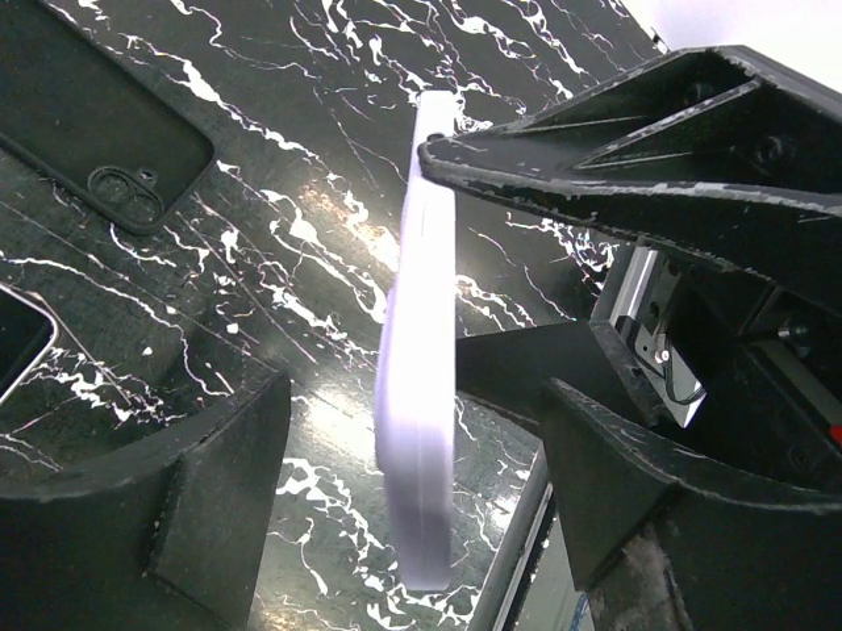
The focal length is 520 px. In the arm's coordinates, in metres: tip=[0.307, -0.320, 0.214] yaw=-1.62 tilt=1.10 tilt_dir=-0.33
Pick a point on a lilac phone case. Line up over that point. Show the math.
Lilac phone case: at (420, 342)
Where the gripper would land: (263, 394)
Offset right in the picture ≈ -0.028 m, ignoring height (the point only appears right of the landing spot because of the viewpoint)
Offset up in the picture ≈ 0.006 m
Picture right, in the arm's axes = (cos(yaw), sin(yaw)) = (cos(-1.62), sin(-1.62)) = (-0.049, -0.999)
Picture up, in the arm's axes = (-sin(yaw), cos(yaw)) = (0.999, -0.049)
Move = offset right * picture right + offset up * picture up = -0.028 * (-0.049, -0.999) + 0.006 * (0.999, -0.049) = (0.007, 0.028) m
Goal = tip + move = (0.307, -0.320) + (0.007, 0.028) = (0.314, -0.292) m
Distance to move = sqrt(0.007^2 + 0.028^2) = 0.029 m
Lined up to begin with (within 0.02 m)? 0.029 >= 0.02, so no
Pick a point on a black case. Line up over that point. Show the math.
Black case: at (92, 125)
Where the gripper would land: (263, 394)
Offset right in the picture ≈ -0.106 m
Offset up in the picture ≈ 0.147 m
Picture right, in the arm's axes = (cos(yaw), sin(yaw)) = (cos(-1.62), sin(-1.62)) = (-0.049, -0.999)
Picture up, in the arm's axes = (-sin(yaw), cos(yaw)) = (0.999, -0.049)
Move = offset right * picture right + offset up * picture up = -0.106 * (-0.049, -0.999) + 0.147 * (0.999, -0.049) = (0.152, 0.099) m
Goal = tip + move = (0.307, -0.320) + (0.152, 0.099) = (0.459, -0.221) m
Distance to move = sqrt(0.152^2 + 0.099^2) = 0.181 m
Lined up to begin with (within 0.02 m)? 0.181 >= 0.02, so no
